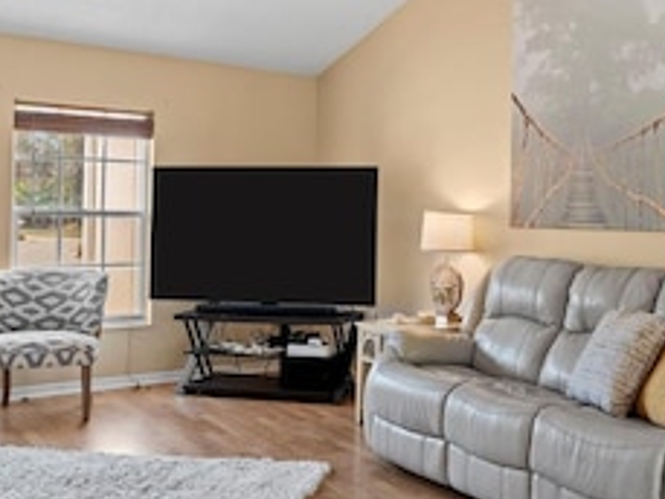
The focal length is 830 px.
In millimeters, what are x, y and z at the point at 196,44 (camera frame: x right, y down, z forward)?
(-937, -1483, 6170)

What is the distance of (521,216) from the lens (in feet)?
15.6

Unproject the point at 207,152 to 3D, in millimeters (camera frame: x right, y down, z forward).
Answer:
(-904, -757, 6595)

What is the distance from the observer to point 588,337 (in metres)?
3.72

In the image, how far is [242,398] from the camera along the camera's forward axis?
582cm

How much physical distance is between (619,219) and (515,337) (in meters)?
0.82

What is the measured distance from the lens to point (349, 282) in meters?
5.69

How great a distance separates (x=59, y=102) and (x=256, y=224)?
157cm

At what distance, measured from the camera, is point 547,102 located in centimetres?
453

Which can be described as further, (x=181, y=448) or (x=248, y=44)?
(x=248, y=44)

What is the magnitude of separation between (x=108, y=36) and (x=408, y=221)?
2.39 meters

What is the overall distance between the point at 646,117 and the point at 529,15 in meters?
1.05

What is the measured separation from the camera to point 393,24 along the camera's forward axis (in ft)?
19.4

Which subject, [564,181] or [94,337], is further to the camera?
[94,337]

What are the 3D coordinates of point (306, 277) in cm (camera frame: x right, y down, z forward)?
(-14, 18, 580)

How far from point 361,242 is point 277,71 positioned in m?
1.90

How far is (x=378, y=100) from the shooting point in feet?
20.1

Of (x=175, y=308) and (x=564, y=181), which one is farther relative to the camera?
(x=175, y=308)

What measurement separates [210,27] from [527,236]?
106 inches

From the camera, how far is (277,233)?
19.3 ft

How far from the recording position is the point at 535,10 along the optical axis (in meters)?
4.58
